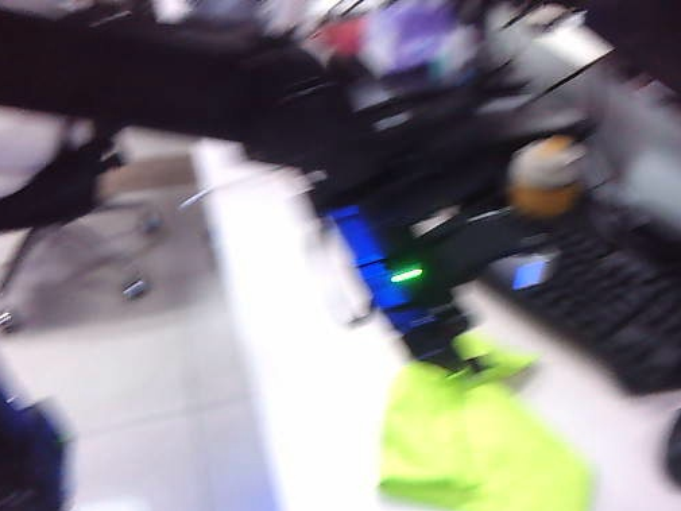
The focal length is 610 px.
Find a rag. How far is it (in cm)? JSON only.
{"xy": [482, 451], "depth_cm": 58.8}
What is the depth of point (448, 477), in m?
0.545
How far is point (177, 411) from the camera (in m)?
1.651
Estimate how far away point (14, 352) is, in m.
1.824
